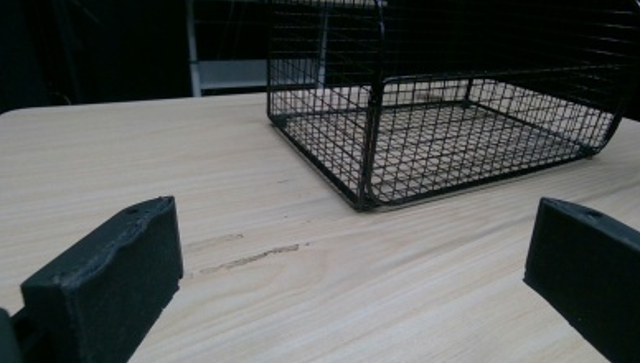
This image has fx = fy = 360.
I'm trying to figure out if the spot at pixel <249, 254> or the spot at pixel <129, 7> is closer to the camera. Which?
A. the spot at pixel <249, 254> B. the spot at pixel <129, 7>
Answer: A
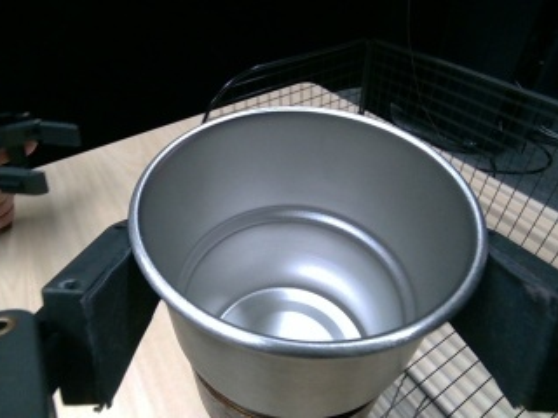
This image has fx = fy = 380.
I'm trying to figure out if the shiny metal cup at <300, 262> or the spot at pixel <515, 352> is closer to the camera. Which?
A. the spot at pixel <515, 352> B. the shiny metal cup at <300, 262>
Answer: A
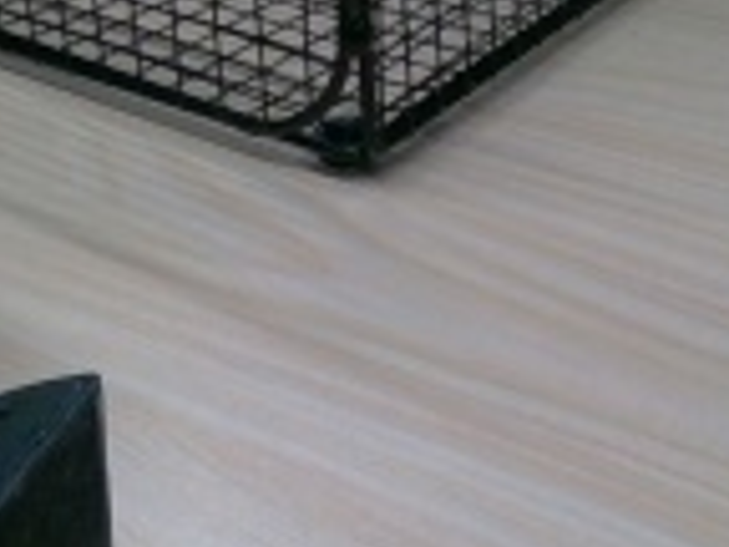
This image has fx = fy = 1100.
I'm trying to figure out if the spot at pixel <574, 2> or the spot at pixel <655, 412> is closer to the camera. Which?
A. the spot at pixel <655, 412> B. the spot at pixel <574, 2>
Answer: A
